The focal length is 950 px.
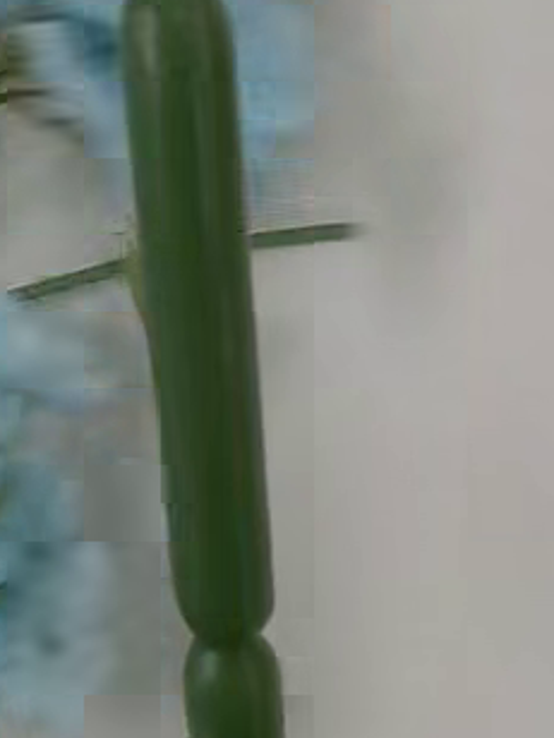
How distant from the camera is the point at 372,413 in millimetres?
318

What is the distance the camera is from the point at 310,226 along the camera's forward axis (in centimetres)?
31.4

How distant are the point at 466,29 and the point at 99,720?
280 millimetres

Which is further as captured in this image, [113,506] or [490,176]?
[113,506]

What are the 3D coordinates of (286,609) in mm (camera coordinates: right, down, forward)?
(3, 86, 335)

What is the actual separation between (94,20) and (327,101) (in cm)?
8.0

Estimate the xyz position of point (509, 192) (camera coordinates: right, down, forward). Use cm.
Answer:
(7.3, -5.5, 29.8)

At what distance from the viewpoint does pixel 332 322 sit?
31.7 cm

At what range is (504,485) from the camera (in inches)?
12.24

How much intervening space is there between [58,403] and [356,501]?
110 mm

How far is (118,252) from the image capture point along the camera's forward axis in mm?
331

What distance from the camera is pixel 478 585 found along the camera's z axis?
317 millimetres

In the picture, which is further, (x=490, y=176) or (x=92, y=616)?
(x=92, y=616)

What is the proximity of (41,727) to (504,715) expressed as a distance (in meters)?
0.178

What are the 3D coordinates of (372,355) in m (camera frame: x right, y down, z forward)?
(0.032, -0.004, 0.315)

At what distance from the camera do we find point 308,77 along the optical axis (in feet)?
0.996

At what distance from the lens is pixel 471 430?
311mm

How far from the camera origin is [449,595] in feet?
1.052

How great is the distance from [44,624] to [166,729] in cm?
6.5

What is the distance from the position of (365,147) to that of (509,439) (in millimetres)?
106
